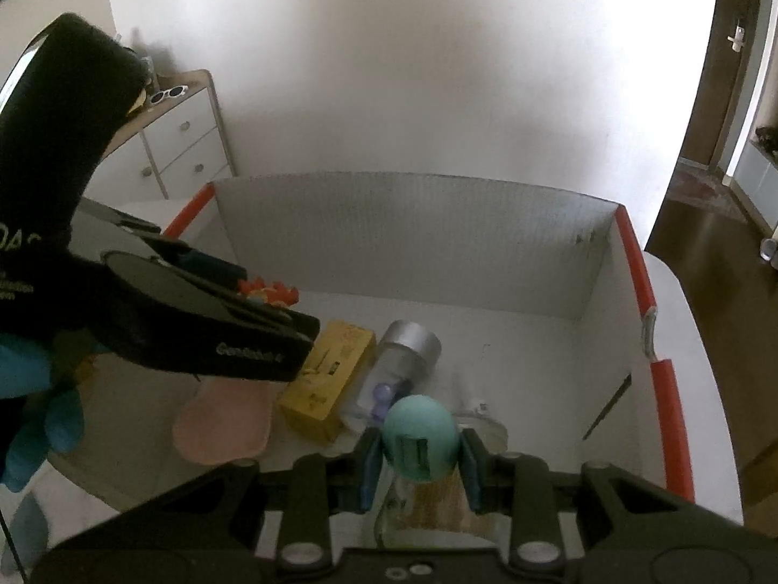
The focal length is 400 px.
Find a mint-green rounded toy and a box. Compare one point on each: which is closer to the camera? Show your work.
Mint-green rounded toy: at (419, 432), depth: about 13.0 cm
Box: at (309, 403), depth: about 22.2 cm
Comparison: 13.0 < 22.2
Closer to the camera: mint-green rounded toy
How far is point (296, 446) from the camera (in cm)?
23.8
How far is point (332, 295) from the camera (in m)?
0.32
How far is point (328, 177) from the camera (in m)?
0.24
